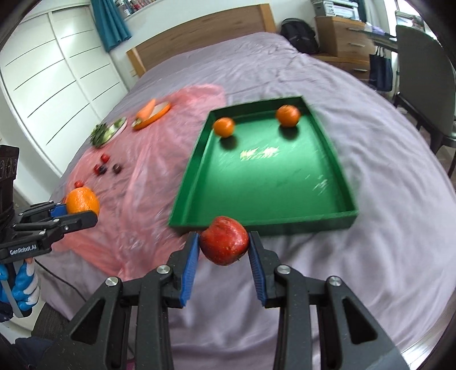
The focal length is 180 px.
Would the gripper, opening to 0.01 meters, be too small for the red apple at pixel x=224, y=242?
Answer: Yep
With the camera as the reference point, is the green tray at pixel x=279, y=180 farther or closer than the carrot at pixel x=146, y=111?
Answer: closer
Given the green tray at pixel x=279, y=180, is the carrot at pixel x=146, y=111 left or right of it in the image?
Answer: left
